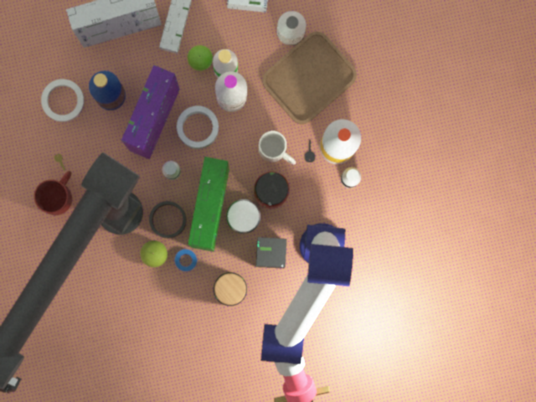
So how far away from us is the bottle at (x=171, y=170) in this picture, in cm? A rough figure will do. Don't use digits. Four hundred five centimetres
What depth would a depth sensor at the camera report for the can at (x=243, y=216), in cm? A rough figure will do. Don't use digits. Four hundred ten centimetres
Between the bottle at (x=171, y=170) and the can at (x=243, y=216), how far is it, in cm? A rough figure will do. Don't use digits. Twenty-two centimetres
